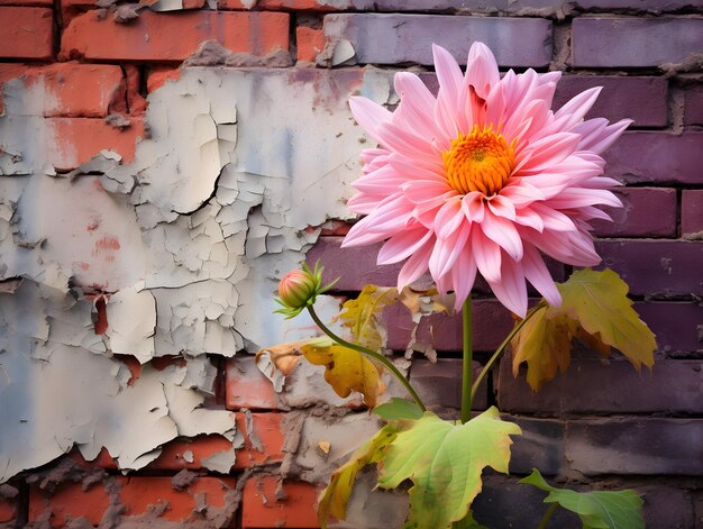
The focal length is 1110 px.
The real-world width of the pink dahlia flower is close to 19 centimeters.
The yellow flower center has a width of 6 centimeters.
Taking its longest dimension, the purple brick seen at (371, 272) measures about 23 centimeters.
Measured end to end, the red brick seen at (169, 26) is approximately 20 centimeters.
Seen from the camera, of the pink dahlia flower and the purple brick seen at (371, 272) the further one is the purple brick.
